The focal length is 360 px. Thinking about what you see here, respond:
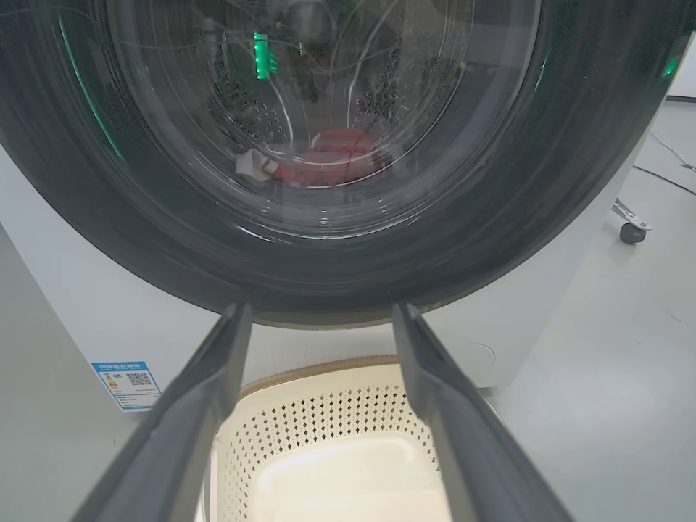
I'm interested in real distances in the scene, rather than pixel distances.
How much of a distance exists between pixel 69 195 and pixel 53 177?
0.015 metres

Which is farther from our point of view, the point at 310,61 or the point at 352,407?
the point at 352,407

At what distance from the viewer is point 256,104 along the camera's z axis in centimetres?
33.6

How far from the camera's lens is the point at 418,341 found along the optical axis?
0.080m

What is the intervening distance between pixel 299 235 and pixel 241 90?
0.141 m

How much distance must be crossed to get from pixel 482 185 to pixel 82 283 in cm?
37.5

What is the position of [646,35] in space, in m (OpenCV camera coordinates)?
(0.188, -0.143, 0.230)

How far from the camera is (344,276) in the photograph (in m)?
0.319

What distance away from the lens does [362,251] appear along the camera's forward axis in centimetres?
31.9

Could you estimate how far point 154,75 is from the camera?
0.260 meters

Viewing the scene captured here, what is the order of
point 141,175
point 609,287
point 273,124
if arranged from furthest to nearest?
point 609,287 > point 273,124 > point 141,175

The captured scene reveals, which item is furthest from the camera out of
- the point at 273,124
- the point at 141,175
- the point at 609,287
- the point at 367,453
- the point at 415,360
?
the point at 609,287

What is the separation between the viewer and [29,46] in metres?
0.204

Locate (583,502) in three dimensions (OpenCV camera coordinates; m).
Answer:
(0.294, 0.301, 0.427)

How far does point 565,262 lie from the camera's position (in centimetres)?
39.0

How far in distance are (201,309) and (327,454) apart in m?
0.255

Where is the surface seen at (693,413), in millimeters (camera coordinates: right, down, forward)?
(540, 238, 545)

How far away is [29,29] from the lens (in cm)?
20.1

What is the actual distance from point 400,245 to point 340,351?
0.169 metres

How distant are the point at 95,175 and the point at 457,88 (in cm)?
29.3

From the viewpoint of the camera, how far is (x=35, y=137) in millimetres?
214

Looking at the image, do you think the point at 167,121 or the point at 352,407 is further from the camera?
the point at 352,407

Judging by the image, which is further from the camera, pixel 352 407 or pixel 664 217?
pixel 664 217
